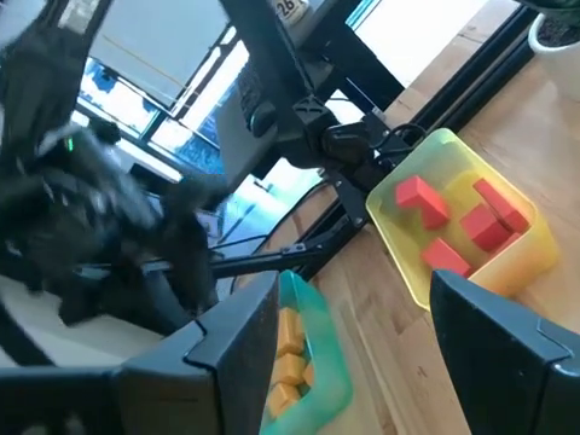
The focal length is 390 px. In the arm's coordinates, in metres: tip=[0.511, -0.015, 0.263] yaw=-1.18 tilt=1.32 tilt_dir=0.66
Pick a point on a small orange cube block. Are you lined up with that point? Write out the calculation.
Small orange cube block: pixel (283, 396)
Where the gripper would land if lowered straight down: right of the image
Offset right in the image ~ -0.309 m
Offset up in the image ~ 0.136 m
Image right, in the arm's axes = (cos(yaw), sin(yaw)) = (cos(-1.18), sin(-1.18)) = (0.381, -0.925)
Image up, in the arm's axes = (-sin(yaw), cos(yaw)) = (0.925, 0.381)
Move = offset right * image right + offset up * image up = -0.309 * (0.381, -0.925) + 0.136 * (0.925, 0.381) = (0.008, 0.338) m
Goal = tip + move = (0.511, -0.015) + (0.008, 0.338) = (0.519, 0.323) m
Distance to move = sqrt(0.008**2 + 0.338**2) = 0.338 m
Lined up (within 0.02 m)? 0.338 >= 0.02, so no
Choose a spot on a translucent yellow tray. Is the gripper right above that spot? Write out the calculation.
Translucent yellow tray: pixel (444, 162)
Where the gripper would land if lowered straight down: right of the image
Offset right in the image ~ -0.028 m
Offset up in the image ~ 0.315 m
Image right, in the arm's axes = (cos(yaw), sin(yaw)) = (cos(-1.18), sin(-1.18)) = (0.381, -0.925)
Image up, in the arm's axes = (-sin(yaw), cos(yaw)) = (0.925, 0.381)
Move = offset right * image right + offset up * image up = -0.028 * (0.381, -0.925) + 0.315 * (0.925, 0.381) = (0.281, 0.146) m
Goal = tip + move = (0.511, -0.015) + (0.281, 0.146) = (0.792, 0.131) m
Distance to move = sqrt(0.281**2 + 0.146**2) = 0.317 m
Lined up (within 0.02 m)? 0.317 >= 0.02, so no
